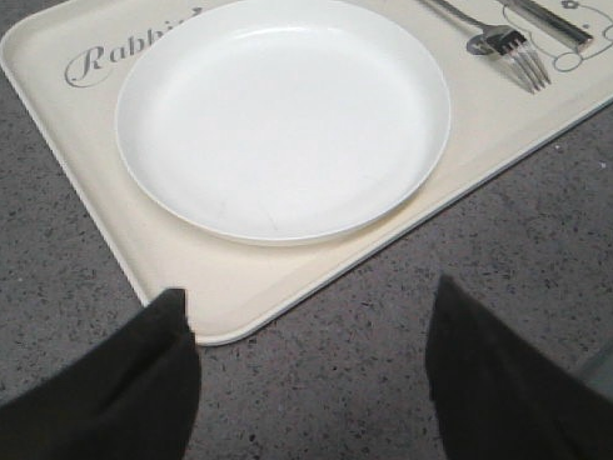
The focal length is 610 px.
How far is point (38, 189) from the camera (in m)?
0.332
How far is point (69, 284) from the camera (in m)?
0.298
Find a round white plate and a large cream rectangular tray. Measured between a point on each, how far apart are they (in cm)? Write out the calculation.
Round white plate: pixel (280, 120), depth ≈ 35.3 cm
Large cream rectangular tray: pixel (65, 58), depth ≈ 38.9 cm
Offset in the image plane ≈ 14.4 cm
Depth offset = 38.9 - 35.3 = 3.6 cm
Straight-line distance = sqrt(offset in the image plane^2 + depth offset^2) = sqrt(14.4^2 + 3.6^2) = 14.8 cm
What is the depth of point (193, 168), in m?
0.335
